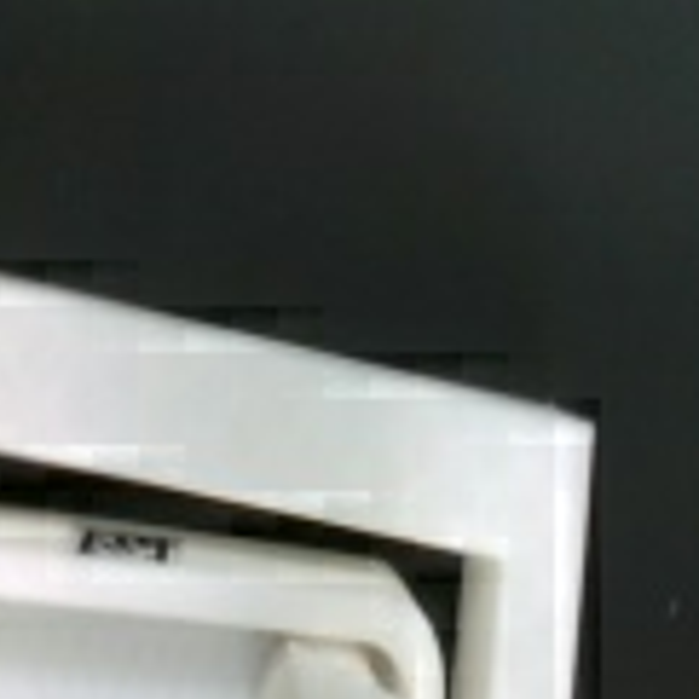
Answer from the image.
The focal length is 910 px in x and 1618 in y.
If you stretched a string from the point at (638, 453) straight to the point at (505, 141), how long would it be? Reply in plain English.
The actual distance between the point at (638, 453) and the point at (505, 141) is close to 6.0 cm.
Tell me how far into the scene the point at (147, 413) sits, measured from the camera. Reply in plain English.
The point at (147, 413) lies at roughly 19.8 cm from the camera.
Work out how far the point at (638, 453) is from the camera's viewpoint. Reply in plain English.
The camera sees the point at (638, 453) at a depth of 24.6 cm.
